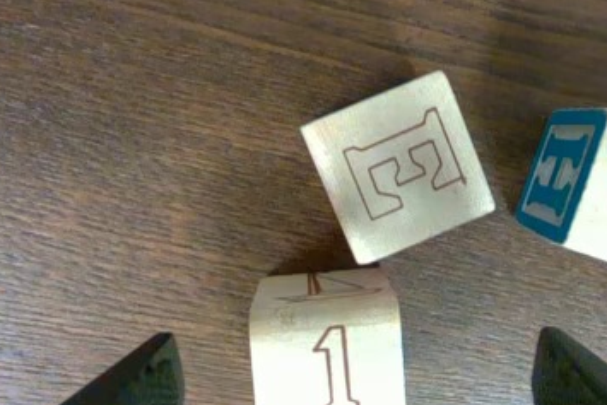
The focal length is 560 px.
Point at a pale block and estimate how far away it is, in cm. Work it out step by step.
Location: (324, 316)
Edge pixels: (251, 367), (403, 353)
Apparent size = sqrt((403 - 251)**2 + (367 - 353)**2) = 153 px
Real size ~ 3.0 cm
Depth = focal length * real size / apparent size = 560 * 3.0 / 153 = 11.0 cm
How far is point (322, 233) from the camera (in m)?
0.141
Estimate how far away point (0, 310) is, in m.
0.136
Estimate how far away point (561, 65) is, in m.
0.145
